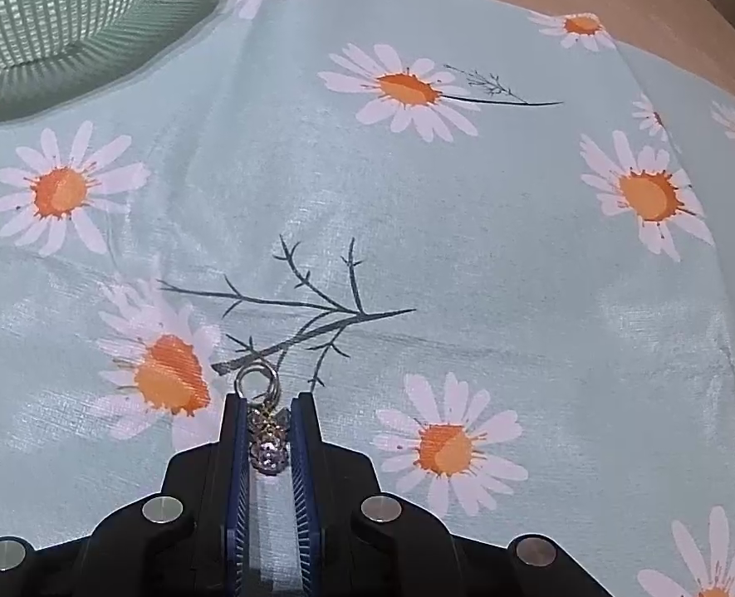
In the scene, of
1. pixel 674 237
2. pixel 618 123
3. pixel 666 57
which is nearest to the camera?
pixel 674 237

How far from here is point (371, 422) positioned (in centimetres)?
12.4

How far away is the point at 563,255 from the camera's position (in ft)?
0.53

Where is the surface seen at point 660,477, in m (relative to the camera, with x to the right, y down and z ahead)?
(0.086, 0.050, 0.123)

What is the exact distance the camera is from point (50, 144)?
0.484 feet

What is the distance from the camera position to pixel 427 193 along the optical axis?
0.532 feet

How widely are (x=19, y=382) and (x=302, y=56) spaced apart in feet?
0.51

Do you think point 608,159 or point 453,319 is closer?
point 453,319

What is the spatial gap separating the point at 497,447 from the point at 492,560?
0.163 ft

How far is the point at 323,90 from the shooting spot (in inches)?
6.94

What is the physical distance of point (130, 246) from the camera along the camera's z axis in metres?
0.14

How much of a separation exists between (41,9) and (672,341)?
25.4 cm

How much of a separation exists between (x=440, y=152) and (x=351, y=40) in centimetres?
6.9

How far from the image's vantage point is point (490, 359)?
0.452 feet

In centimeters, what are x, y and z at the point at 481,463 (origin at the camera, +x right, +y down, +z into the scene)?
(3.0, 4.0, 12.1)

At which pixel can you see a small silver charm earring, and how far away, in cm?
[267, 439], 11.6 cm

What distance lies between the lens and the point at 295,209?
0.15 meters

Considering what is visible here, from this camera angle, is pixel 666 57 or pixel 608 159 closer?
pixel 608 159
